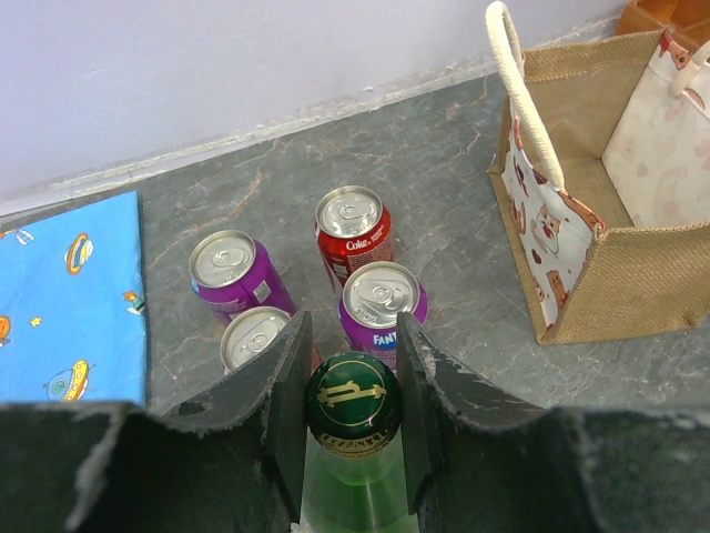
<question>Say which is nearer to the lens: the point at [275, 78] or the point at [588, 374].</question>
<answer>the point at [588, 374]</answer>
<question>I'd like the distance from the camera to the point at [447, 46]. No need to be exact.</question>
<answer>56 cm</answer>
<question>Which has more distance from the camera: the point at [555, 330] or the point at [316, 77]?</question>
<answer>the point at [316, 77]</answer>
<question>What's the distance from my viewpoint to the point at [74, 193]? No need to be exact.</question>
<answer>57 cm</answer>
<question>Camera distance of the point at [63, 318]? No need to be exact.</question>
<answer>45 cm</answer>
